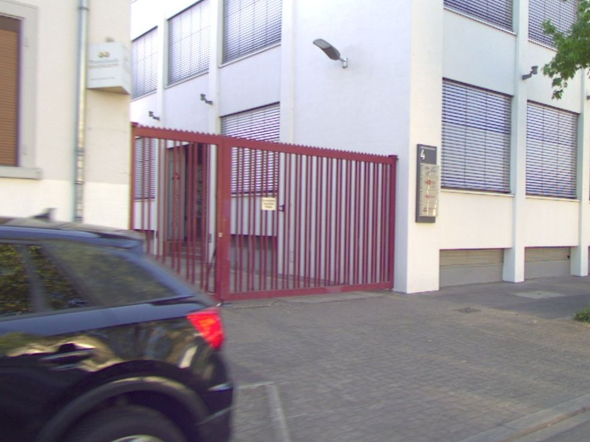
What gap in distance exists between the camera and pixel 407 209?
38.4 ft

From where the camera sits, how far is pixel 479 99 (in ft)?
43.1

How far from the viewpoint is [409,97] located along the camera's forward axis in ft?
38.2

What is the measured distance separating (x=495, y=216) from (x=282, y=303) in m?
6.13

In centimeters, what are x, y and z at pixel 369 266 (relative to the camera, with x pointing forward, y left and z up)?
(1251, -160, -93)

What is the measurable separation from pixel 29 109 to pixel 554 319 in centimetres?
784

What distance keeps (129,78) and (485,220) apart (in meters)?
8.41

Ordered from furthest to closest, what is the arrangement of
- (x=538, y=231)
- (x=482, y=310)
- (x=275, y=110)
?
(x=275, y=110)
(x=538, y=231)
(x=482, y=310)

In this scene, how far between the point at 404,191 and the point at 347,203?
1702mm

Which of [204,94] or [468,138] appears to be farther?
[204,94]

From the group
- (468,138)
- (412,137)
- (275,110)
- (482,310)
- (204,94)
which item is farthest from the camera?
(204,94)

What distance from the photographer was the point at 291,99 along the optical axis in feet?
48.4

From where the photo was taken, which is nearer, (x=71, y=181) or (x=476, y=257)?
(x=71, y=181)

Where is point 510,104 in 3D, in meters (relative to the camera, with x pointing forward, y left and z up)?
(13.88, -5.14, 2.67)

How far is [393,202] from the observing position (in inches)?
467

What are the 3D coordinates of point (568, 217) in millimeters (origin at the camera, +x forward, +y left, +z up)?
(15282, -7225, 87)

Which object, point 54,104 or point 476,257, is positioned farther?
point 476,257

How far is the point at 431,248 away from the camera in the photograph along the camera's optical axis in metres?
12.0

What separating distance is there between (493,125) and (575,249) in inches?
194

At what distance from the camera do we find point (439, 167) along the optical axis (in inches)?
470

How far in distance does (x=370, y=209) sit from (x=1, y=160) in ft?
21.2

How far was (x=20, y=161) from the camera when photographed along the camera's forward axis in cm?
753

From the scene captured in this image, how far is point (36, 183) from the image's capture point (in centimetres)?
768
